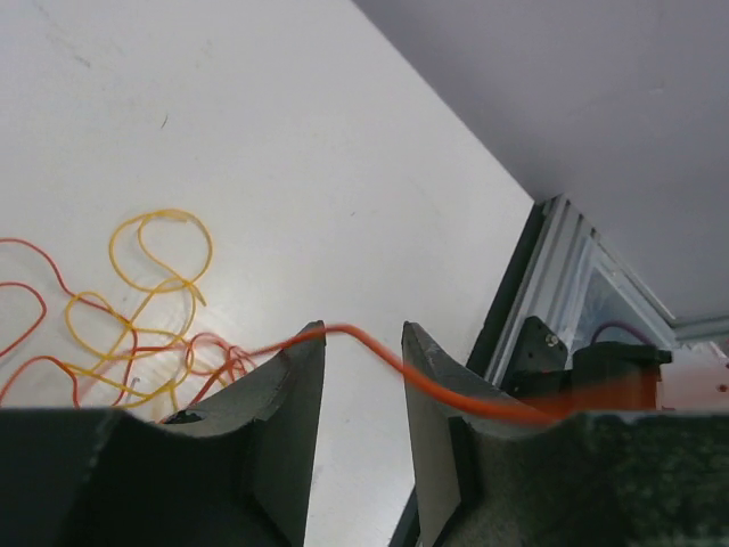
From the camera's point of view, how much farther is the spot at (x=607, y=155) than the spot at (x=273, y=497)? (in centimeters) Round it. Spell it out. forty-eight centimetres
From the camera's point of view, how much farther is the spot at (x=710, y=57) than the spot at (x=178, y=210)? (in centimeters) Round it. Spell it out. ten centimetres
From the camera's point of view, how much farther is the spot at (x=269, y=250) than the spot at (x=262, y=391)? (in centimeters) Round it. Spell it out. twenty-eight centimetres
